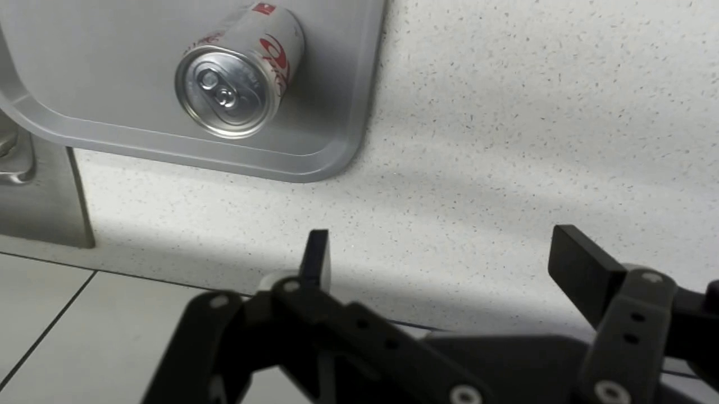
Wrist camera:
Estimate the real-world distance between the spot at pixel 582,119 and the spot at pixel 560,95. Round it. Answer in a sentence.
The distance is about 3 cm.

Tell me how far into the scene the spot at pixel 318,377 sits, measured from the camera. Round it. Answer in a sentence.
It's 10 cm away.

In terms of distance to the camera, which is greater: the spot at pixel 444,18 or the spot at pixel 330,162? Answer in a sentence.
That's the spot at pixel 330,162.

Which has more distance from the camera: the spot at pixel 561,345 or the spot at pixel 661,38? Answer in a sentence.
The spot at pixel 661,38 is further.

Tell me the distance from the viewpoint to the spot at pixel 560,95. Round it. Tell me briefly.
32 cm from the camera.

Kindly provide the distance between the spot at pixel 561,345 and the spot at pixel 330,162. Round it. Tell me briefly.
Somewhere around 28 cm.

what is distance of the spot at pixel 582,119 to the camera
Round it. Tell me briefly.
About 33 cm from the camera.

